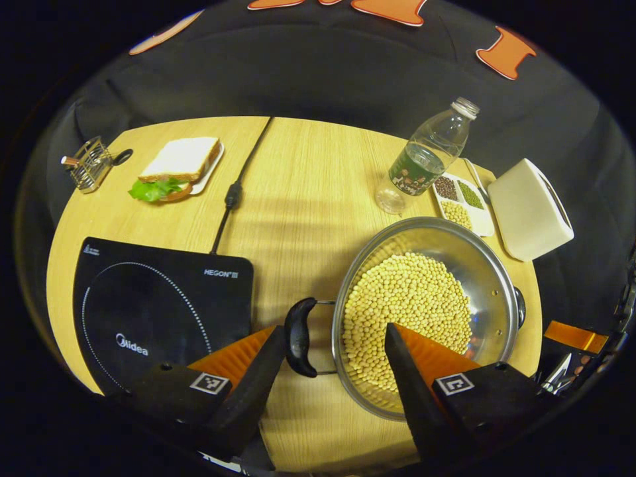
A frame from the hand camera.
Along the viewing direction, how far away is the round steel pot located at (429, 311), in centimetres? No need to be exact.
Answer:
Around 24 centimetres.
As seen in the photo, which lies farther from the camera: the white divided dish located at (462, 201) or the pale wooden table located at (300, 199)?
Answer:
The white divided dish, it's more distant.
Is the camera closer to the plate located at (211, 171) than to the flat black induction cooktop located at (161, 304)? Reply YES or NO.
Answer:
NO.
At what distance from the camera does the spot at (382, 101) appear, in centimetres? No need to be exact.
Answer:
I'd say 38 centimetres.
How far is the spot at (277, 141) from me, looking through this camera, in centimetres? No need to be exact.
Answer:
Roughly 37 centimetres from the viewpoint.
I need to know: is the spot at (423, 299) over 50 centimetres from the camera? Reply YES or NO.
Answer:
NO.
